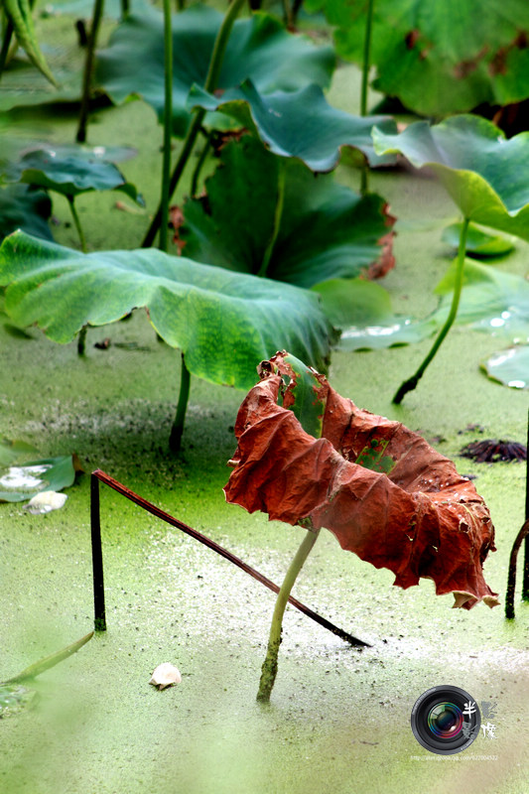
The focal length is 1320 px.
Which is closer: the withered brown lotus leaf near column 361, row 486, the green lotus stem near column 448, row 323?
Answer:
the withered brown lotus leaf
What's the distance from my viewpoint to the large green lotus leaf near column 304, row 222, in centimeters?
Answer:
The large green lotus leaf near column 304, row 222 sits about 251.5 cm away.
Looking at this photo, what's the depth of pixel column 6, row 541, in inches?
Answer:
I'd estimate 73.1 in.
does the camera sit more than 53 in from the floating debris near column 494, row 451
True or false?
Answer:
true
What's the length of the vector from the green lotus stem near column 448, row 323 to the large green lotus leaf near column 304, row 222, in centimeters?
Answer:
43.7 cm or so.
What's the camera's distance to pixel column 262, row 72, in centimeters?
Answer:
About 290.6 cm.
